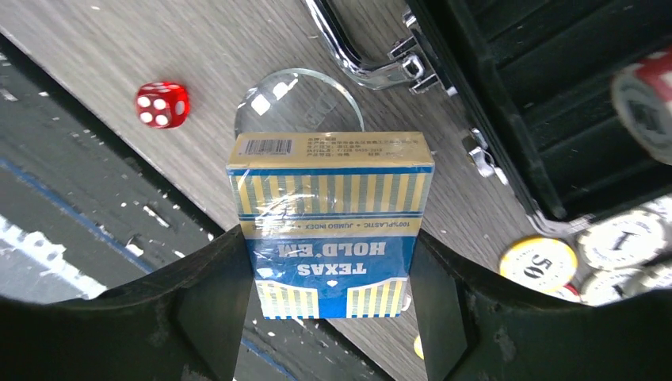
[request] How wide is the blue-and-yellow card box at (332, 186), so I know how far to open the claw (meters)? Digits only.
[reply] 0.062
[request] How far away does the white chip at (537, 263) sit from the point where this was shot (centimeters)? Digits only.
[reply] 19.3
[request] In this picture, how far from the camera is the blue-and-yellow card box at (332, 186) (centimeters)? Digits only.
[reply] 10.8
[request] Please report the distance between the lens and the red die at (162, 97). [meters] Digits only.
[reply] 0.154
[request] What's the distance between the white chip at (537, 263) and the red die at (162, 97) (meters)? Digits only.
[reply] 0.214
